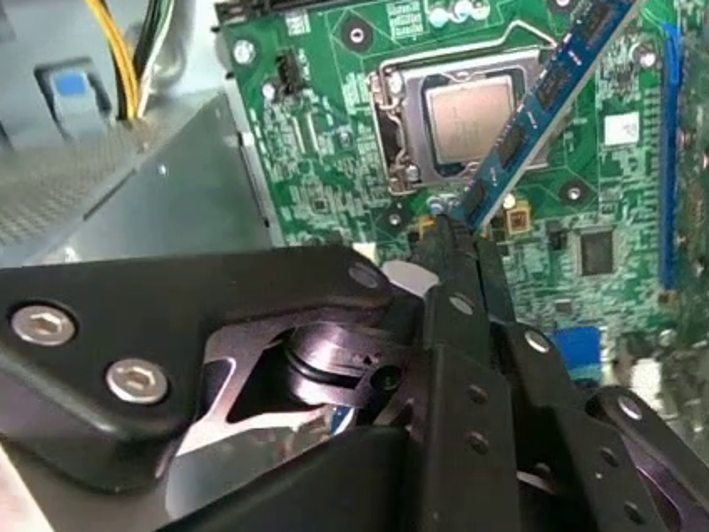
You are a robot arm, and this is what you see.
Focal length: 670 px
**Question:** Distance from camera: which is greater, the ram near (552, 82) or the processor socket near (462, 117)? Return JSON.
**Answer:** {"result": "processor socket"}

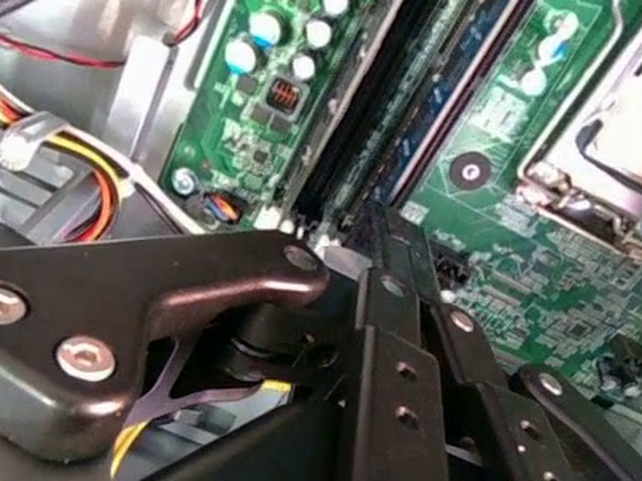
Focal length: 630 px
**Question:** Distance from camera: which is greater, the spot at pixel (5, 189) or the spot at pixel (386, 67)? Return JSON.
**Answer:** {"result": "spot at pixel (5, 189)"}

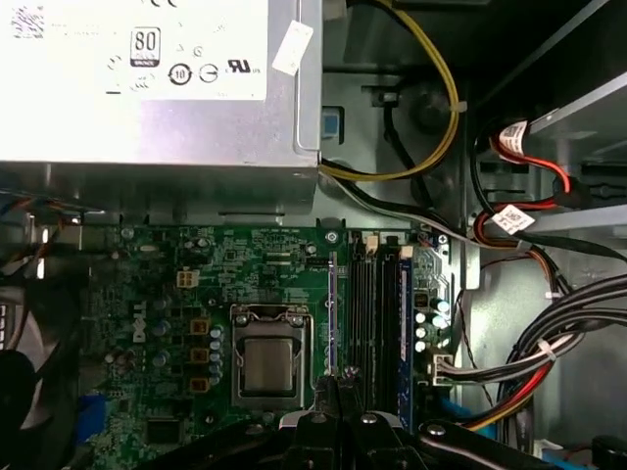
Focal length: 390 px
**Question:** Distance from camera: which is greater, the spot at pixel (391, 162) or the power supply near (157, 117)? Return JSON.
**Answer:** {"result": "spot at pixel (391, 162)"}

